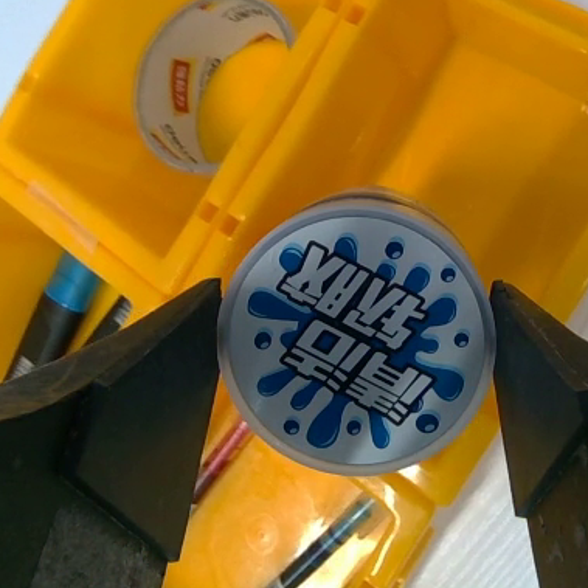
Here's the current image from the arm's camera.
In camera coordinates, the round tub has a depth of 13.4 centimeters.
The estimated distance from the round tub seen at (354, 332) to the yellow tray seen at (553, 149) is 15.9 centimeters.
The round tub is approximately 6.2 centimeters in width.
